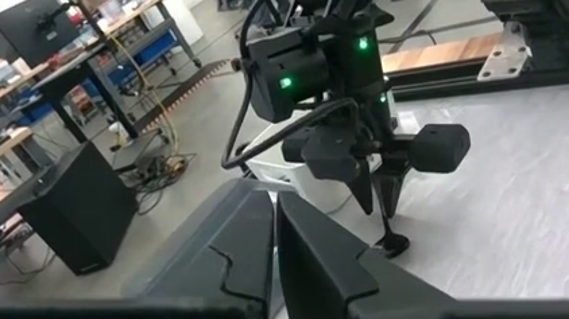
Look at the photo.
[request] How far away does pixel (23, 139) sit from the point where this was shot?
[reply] In this image, the depth of pixel (23, 139) is roughly 2480 millimetres.
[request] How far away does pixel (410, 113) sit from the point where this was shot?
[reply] In this image, the depth of pixel (410, 113) is roughly 651 millimetres.
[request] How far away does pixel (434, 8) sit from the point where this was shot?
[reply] In this image, the depth of pixel (434, 8) is roughly 3325 millimetres.
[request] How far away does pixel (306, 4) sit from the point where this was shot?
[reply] In this image, the depth of pixel (306, 4) is roughly 412 millimetres.
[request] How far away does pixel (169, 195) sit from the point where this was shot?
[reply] In this image, the depth of pixel (169, 195) is roughly 2813 millimetres.
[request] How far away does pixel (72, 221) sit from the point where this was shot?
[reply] In this image, the depth of pixel (72, 221) is roughly 2250 millimetres.
